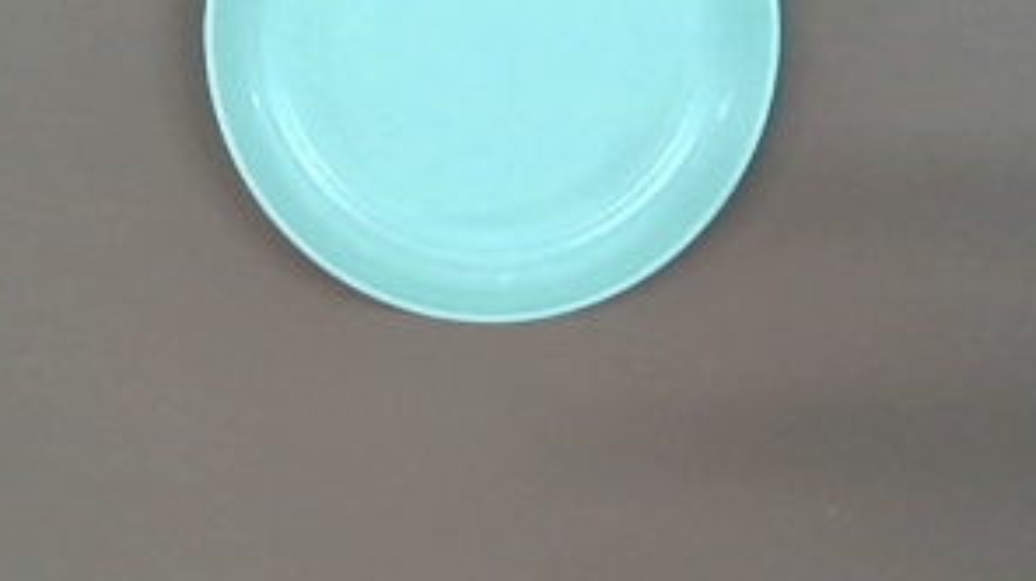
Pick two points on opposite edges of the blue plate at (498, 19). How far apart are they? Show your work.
Actual size ≈ 19.7 cm
Opposite edges: (208, 31), (778, 31)
Size in pixels = 778 - 208 = 570 px
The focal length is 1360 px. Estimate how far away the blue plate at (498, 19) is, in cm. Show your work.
Distance = focal length · actual size / size in pixels = 1360 · 19.7 / 570 = 47.0 cm
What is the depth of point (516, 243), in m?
0.508
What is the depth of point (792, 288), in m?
0.526
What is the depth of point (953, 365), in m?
0.538
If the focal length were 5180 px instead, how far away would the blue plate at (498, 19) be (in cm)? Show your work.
Distance = focal length · actual size / size in pixels = 5180 · 19.7 / 570 = 179.0 cm
